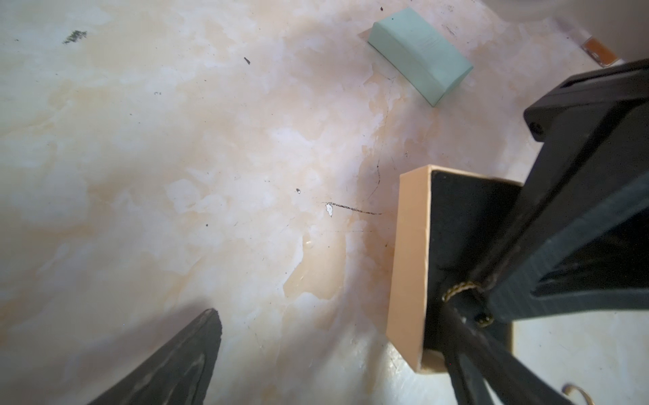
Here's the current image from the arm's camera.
(1) What's the straight distance from the mint-green box at (419, 52) over to the tan box at (408, 263), in inches? Number only.
Solution: 6.4
(2) How far do you reckon the spot at (171, 257) is from the spot at (200, 323), in inches? Number only.
Solution: 1.6
(3) Tell me the distance from the viewpoint to the mint-green box at (419, 52). (in inches) Number only.
Solution: 7.2
(4) From where this photo was taken, how far away is the spot at (258, 378), in inches? Number only.
Solution: 3.9
(5) Not the pixel distance, the real one: how far is the spot at (135, 111) from the spot at (132, 287), in inches? Number only.
Solution: 3.5
